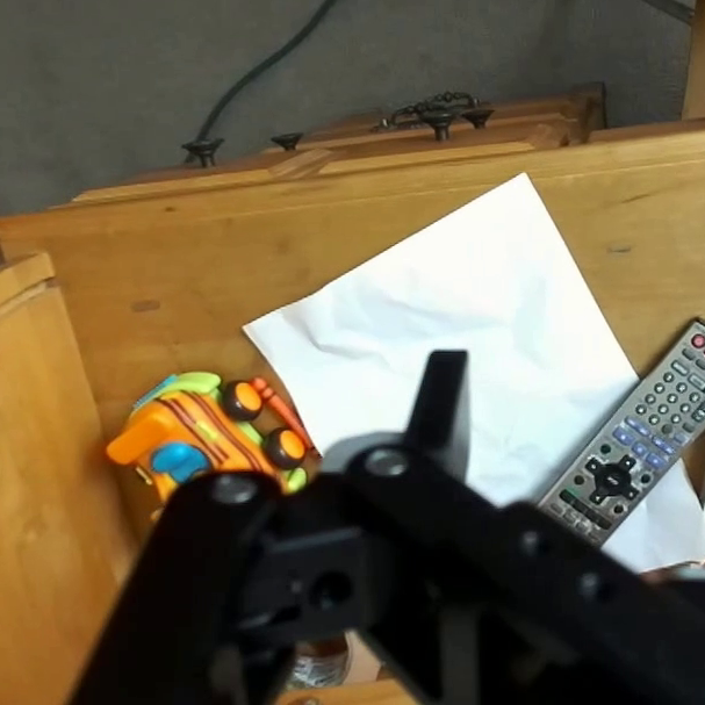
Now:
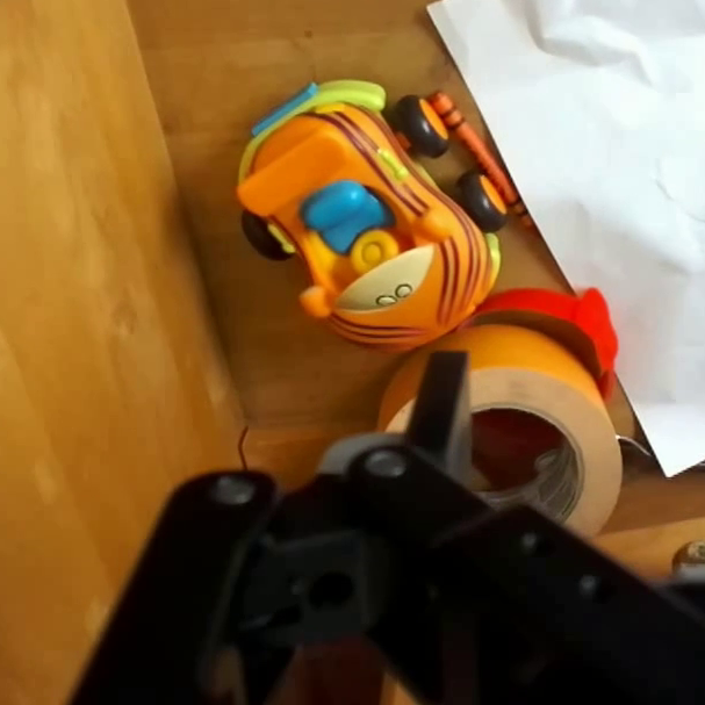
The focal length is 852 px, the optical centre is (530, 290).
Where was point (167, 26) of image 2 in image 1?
[94, 338]
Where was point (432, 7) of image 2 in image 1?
[245, 327]
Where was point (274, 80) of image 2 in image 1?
[157, 370]
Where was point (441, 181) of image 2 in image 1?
[263, 433]
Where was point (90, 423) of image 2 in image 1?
out of view
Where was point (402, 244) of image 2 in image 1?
hidden
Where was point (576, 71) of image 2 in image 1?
[342, 363]
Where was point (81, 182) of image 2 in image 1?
[8, 448]
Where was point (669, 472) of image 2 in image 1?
hidden
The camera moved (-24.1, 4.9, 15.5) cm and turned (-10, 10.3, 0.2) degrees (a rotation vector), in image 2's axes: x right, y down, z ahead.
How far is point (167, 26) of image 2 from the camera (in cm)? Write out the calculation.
In image 1: (94, 338)
Lens distortion: small
Without the rotation = (94, 338) rotated by (10, -10.3, -0.2) degrees = (-125, 187)
Parallax in x = -125 − 167 = -292 px
Pixels from centre = -125 − 530 = -655 px
Depth = (focal length × move right − pixels from centre × move ahead) ÷ parallax = (852 × (-24.1) − (-655) × 15.5) ÷ (-292) = (-20533.2 − (-10152.5)) ÷ (-292) = -10380.7 ÷ (-292) = 35.6 cm
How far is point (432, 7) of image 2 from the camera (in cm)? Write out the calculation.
In image 1: (245, 327)
Lens distortion: small
Without the rotation = (245, 327) rotated by (10, -10.3, -0.2) degrees = (58, 175)
Parallax in x = 58 − 432 = -374 px
Pixels from centre = 58 − 530 = -472 px
Depth = (focal length × move right − pixels from centre × move ahead) ÷ parallax = (852 × (-24.1) − (-472) × 15.5) ÷ (-374) = (-20533.2 − (-7316)) ÷ (-374) = -13217.2 ÷ (-374) = 35.3 cm
